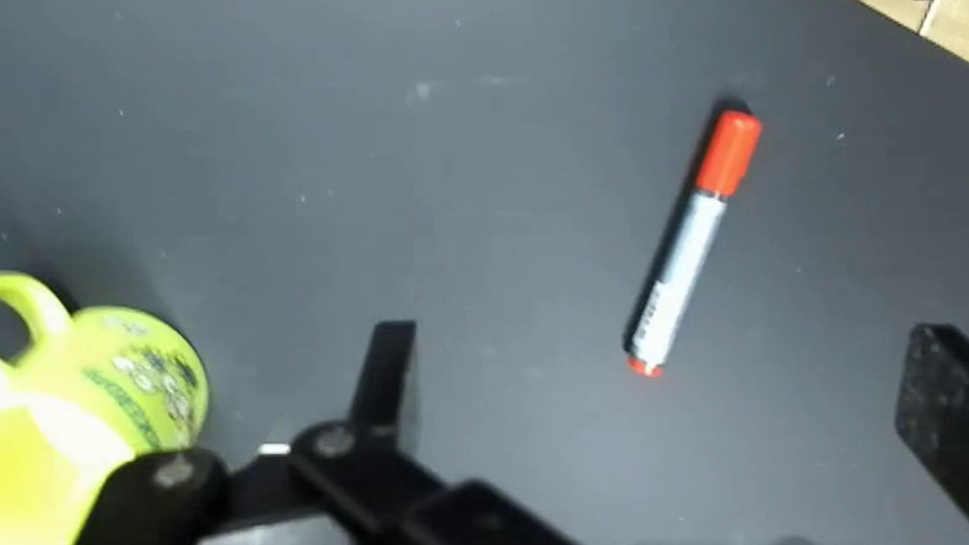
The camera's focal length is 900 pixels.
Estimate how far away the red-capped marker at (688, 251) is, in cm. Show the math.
Physical size ≈ 13.4 cm
Endpoints: (639, 372), (745, 113)
Size in pixels = √((745 - 639)² + (372 - 113)²) = 280 px
Distance from the camera = focal length · physical size / size in pixels = 900 · 13.4 / 280 = 43.1 cm
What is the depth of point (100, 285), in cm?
41.8
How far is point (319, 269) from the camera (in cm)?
42.2
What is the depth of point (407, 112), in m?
0.402
